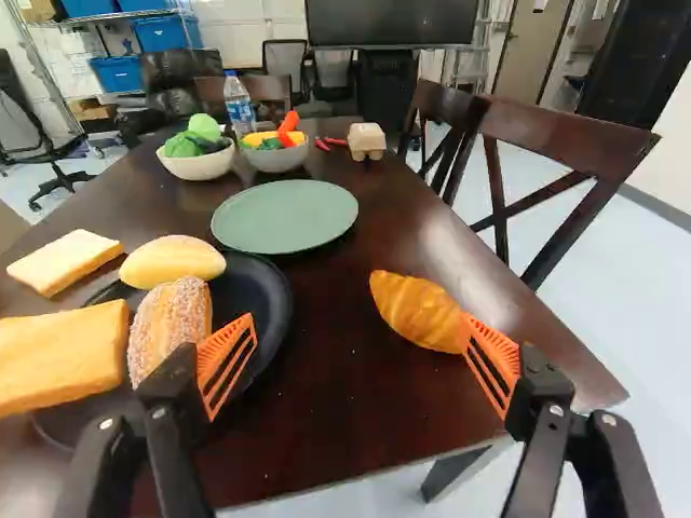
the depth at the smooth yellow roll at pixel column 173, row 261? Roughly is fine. 284mm
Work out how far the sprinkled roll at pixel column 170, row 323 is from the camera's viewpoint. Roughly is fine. 212mm
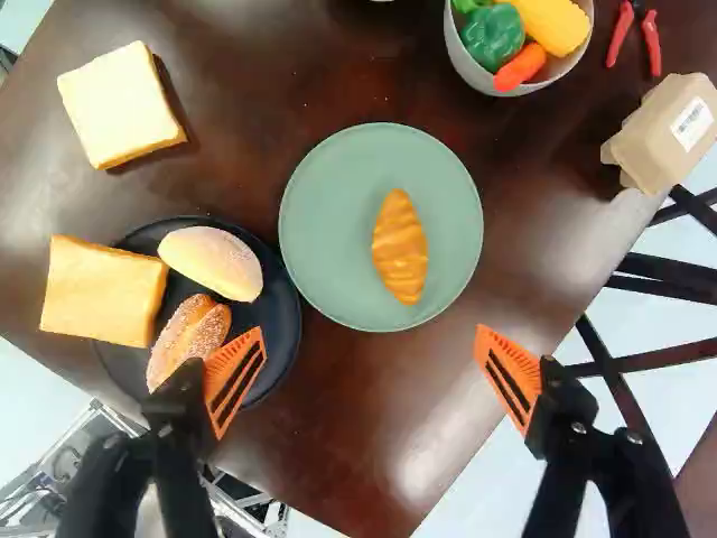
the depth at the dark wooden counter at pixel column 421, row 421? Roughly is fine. 383mm
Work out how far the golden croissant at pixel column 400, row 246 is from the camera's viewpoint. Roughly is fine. 317mm
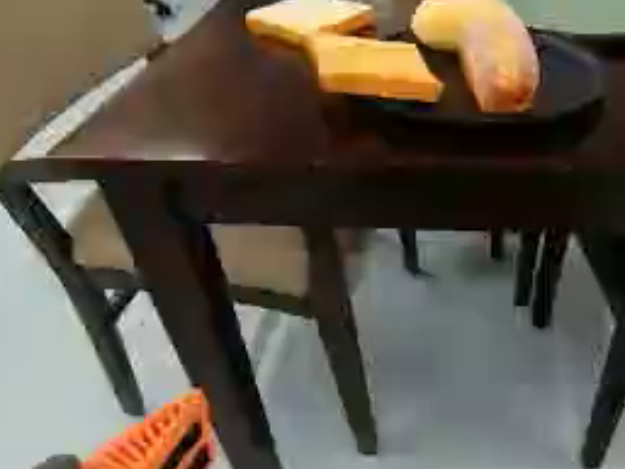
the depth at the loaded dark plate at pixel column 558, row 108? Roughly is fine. 465mm
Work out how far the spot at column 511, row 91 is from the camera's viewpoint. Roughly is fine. 466mm
